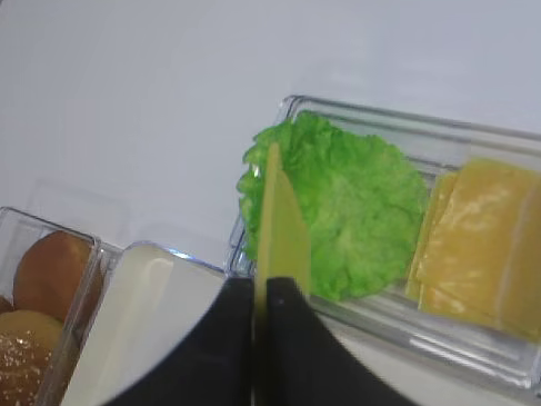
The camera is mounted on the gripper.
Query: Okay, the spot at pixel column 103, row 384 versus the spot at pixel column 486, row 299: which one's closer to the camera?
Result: The spot at pixel column 486, row 299
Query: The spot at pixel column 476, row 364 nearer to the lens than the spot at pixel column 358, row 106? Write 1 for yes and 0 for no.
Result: 1
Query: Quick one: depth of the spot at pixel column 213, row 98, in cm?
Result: 49.7 centimeters
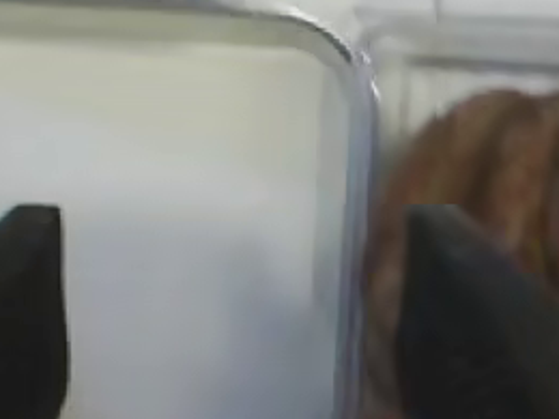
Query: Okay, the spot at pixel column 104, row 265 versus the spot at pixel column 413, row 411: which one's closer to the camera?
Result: The spot at pixel column 413, row 411
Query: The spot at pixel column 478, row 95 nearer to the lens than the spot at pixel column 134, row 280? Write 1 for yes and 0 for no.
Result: 1
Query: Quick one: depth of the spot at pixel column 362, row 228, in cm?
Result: 30.3 centimeters
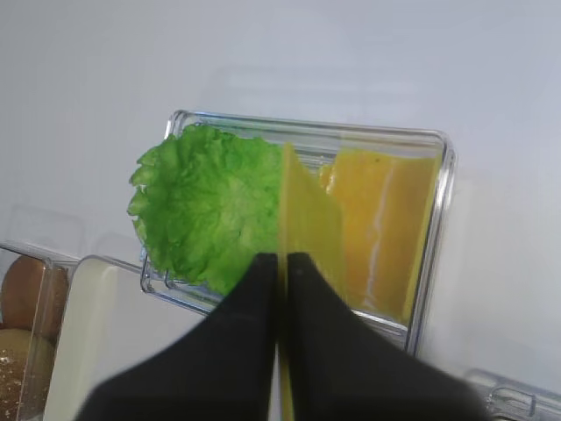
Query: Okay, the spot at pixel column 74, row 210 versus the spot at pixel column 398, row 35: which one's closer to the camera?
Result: The spot at pixel column 398, row 35
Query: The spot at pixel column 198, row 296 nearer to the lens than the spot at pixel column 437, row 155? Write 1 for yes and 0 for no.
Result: 0
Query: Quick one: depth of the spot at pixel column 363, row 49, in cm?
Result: 32.5 centimeters
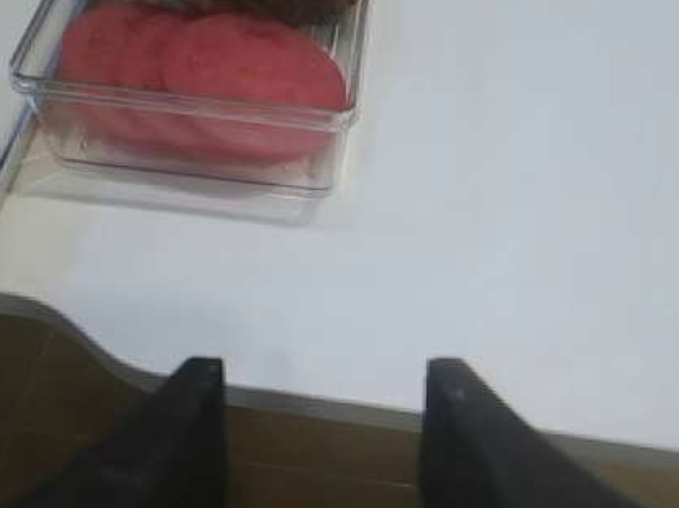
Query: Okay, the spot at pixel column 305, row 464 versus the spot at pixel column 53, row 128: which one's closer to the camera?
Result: The spot at pixel column 53, row 128
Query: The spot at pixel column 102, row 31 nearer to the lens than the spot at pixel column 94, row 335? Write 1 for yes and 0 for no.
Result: 0
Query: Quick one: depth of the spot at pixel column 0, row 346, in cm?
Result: 120.9 centimeters
